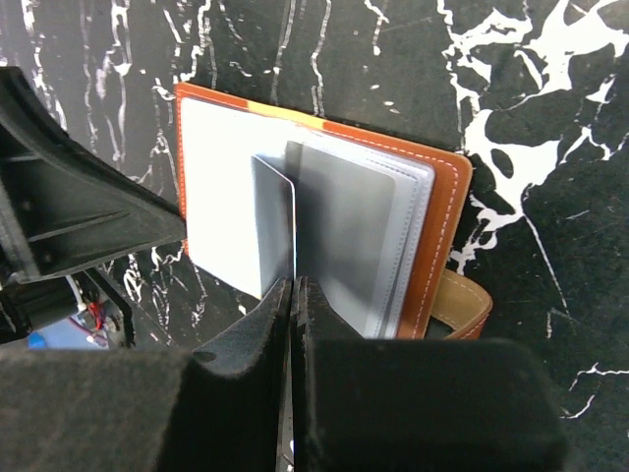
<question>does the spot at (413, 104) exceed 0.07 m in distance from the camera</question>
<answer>Yes</answer>
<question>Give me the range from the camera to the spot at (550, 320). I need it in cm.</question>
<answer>12.4 cm</answer>
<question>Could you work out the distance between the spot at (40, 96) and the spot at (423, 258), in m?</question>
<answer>0.361 m</answer>
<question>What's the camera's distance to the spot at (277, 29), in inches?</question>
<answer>6.0 in</answer>
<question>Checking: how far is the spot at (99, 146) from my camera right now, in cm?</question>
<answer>28.8 cm</answer>
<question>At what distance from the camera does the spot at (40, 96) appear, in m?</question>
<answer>0.330 m</answer>
